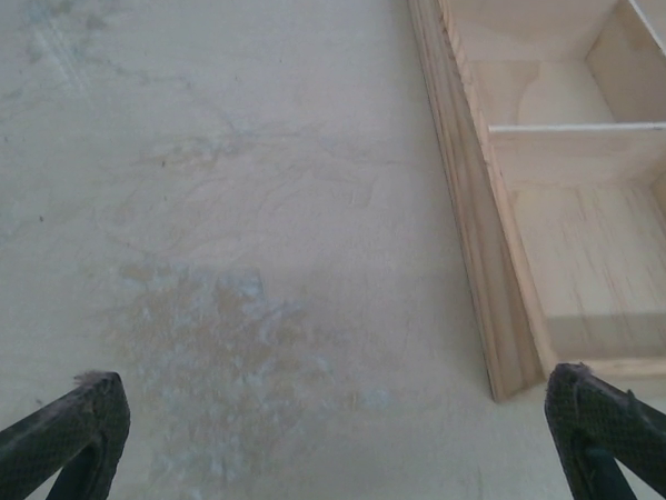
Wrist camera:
Q: how far past the spot at pixel <599, 356> is the spot at pixel <532, 235>, depth-wise
(in m) Round it. Number only.
A: 0.03
Q: how far past the spot at pixel <127, 482> is the spot at pixel <483, 1>, depth-wise
(in m) Round it. Number only.
A: 0.08
Q: how far past the spot at pixel <384, 345> is the spot at pixel <108, 197>, depth-wise
(in m) Round it. Number only.
A: 0.04
